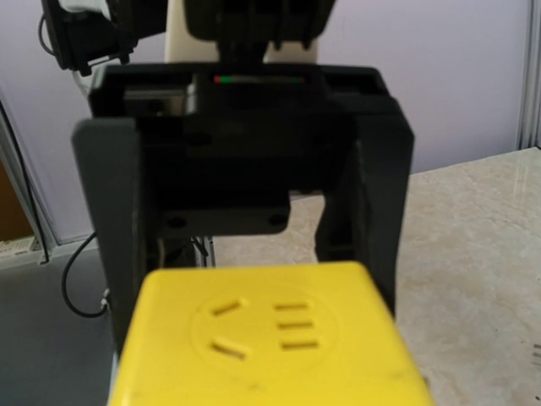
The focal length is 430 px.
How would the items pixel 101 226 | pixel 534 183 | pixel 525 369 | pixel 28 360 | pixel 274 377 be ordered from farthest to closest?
pixel 534 183
pixel 28 360
pixel 525 369
pixel 101 226
pixel 274 377

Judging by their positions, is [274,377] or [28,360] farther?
[28,360]

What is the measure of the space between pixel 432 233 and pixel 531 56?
0.470 metres

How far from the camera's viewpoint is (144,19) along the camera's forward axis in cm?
22.5

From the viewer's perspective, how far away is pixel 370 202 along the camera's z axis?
0.120 meters

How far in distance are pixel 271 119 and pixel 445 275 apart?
0.526 metres

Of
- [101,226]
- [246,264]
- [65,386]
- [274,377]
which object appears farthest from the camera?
[246,264]

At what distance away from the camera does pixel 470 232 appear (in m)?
0.638

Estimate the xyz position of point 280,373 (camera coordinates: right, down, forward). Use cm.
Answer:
(0.2, 2.8, 6.9)

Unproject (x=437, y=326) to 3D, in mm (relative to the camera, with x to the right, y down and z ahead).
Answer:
(210, 150, 497)

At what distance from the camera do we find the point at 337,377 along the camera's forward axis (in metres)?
0.068

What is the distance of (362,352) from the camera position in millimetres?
73

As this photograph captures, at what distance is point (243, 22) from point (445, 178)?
76.5cm

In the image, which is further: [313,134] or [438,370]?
[438,370]

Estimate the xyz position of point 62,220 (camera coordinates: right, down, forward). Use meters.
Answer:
(-0.398, 0.033, 0.793)

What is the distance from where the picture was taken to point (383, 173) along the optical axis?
123 mm

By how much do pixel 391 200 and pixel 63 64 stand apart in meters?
0.425

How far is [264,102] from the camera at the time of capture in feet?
0.406

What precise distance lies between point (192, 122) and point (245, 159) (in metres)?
0.020

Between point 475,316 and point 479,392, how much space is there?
0.113m

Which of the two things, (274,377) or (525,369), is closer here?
(274,377)

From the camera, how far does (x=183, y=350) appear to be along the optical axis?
7.3cm

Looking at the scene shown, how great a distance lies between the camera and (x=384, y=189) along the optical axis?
0.122 meters
